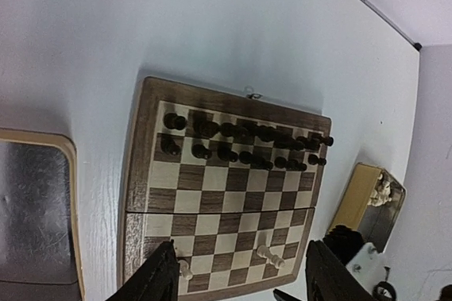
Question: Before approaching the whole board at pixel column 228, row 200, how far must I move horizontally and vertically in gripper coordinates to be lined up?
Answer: left 2.0cm / down 14.3cm

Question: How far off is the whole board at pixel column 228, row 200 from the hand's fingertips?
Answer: 23.4cm

